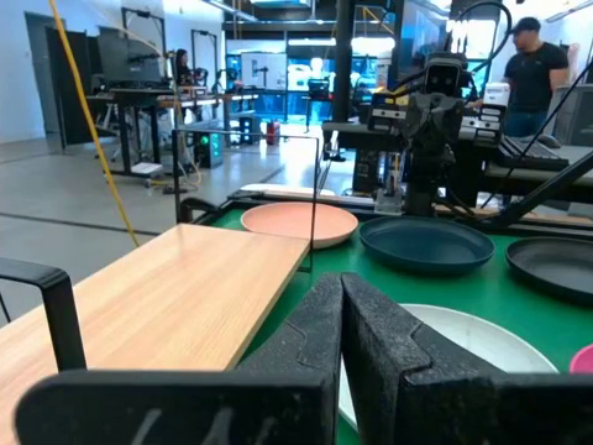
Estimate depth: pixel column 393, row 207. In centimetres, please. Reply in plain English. Pixel column 393, row 207 is at a depth of 77.3 cm.
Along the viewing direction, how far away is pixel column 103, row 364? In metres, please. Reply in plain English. Pixel column 103, row 364 is at a depth of 0.305 m.
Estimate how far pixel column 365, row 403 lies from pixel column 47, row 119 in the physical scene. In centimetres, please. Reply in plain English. The 3D distance between pixel column 47, row 119 and pixel column 365, row 403 comes to 694.6 cm.
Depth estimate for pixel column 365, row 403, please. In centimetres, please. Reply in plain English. From the viewpoint of this photo, pixel column 365, row 403 is 7.8 cm away.
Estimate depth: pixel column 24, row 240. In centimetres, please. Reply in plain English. The distance from the camera to pixel column 24, row 240 is 278.5 cm.
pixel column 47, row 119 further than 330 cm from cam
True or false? true
